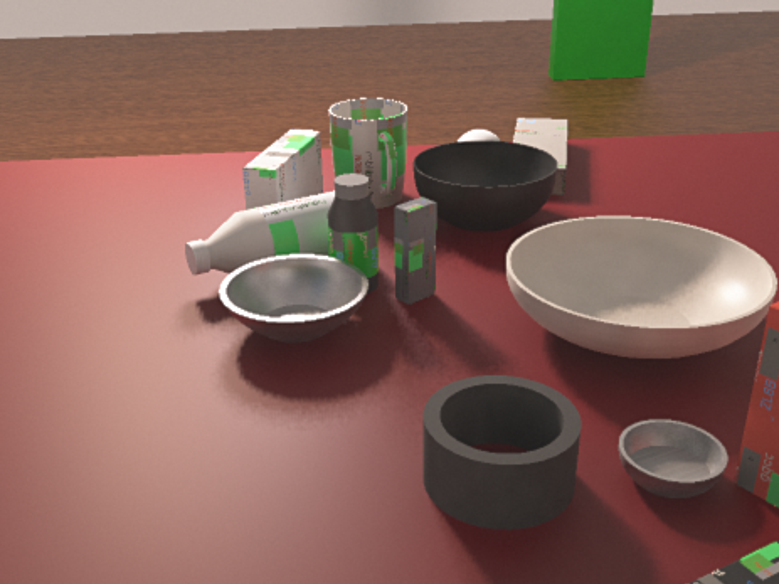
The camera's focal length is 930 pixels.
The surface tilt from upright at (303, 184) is 0 degrees.
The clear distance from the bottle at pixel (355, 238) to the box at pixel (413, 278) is 25 mm.
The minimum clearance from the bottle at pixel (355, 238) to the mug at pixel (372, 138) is 136 mm.
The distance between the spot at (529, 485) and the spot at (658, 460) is 113 mm.
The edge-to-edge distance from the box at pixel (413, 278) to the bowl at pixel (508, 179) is 106 mm.
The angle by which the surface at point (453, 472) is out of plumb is 0 degrees.
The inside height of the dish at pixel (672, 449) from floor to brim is 15 mm.
